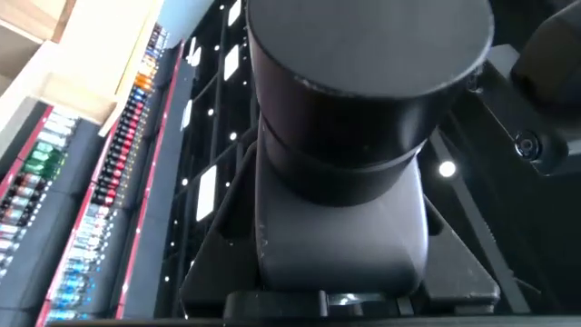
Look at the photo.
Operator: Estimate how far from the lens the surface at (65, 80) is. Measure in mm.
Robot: Around 741 millimetres.
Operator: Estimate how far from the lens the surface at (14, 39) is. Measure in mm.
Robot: Around 638 millimetres.
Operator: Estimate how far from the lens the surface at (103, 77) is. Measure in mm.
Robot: Around 877 millimetres.
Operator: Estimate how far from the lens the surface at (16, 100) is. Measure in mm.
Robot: Around 512 millimetres.
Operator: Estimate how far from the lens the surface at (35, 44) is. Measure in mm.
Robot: Around 641 millimetres.
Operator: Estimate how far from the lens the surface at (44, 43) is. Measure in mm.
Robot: Around 606 millimetres.
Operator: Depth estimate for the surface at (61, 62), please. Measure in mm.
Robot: Its depth is about 712 millimetres.
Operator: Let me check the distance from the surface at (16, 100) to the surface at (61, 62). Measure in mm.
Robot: That's roughly 254 millimetres.
